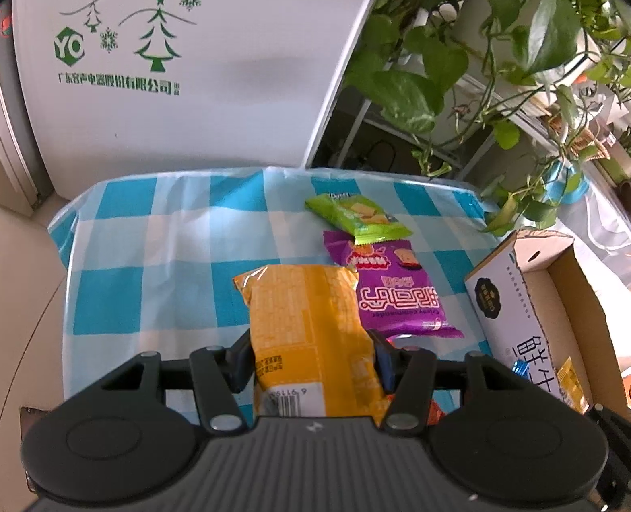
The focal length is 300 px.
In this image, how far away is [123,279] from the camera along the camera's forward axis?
0.630ft

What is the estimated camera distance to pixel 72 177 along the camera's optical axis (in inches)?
16.19

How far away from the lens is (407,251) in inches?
10.02

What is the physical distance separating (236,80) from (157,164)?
0.580ft

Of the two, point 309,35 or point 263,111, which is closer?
point 309,35

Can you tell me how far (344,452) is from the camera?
5.1cm

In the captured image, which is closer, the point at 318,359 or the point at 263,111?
the point at 318,359

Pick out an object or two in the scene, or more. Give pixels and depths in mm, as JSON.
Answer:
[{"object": "green snack bag", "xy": [358, 215], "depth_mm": 265}, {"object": "purple snack bag", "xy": [394, 295], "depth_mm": 212}, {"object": "blue-checked tablecloth", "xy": [157, 255], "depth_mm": 213}, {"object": "yellow snack bag", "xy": [306, 315], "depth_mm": 128}, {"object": "open cardboard box", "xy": [559, 315], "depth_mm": 300}, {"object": "white appliance carton", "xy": [189, 82], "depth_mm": 252}]

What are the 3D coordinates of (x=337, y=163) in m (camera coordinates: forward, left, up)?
(0.600, -0.045, 0.192)

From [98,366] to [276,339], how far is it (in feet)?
0.45

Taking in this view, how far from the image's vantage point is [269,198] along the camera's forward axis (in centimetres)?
28.6

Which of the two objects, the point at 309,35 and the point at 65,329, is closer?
the point at 65,329

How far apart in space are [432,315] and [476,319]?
9.8cm

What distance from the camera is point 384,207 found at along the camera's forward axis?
33.2 cm

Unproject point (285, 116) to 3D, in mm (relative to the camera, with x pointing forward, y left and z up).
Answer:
(274, 29, 139)

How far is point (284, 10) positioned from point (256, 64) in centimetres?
6.1

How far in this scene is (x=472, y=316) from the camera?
268mm

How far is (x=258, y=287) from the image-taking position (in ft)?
0.48
